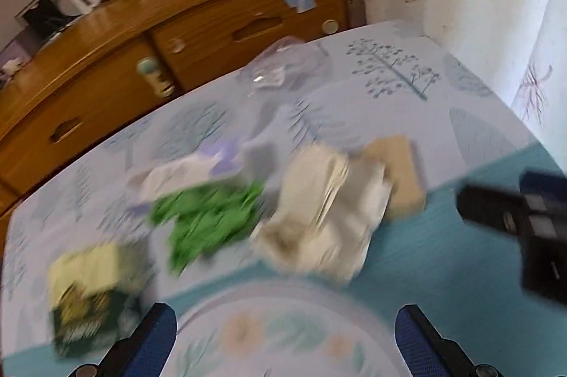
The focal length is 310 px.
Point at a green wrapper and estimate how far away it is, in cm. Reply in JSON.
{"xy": [206, 220], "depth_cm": 22.7}
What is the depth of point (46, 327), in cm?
26.3
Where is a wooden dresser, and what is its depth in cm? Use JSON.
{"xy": [171, 33], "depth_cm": 41.9}
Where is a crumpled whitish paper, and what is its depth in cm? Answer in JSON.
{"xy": [322, 209], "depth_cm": 17.7}
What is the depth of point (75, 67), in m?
0.396
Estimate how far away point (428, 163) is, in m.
0.238
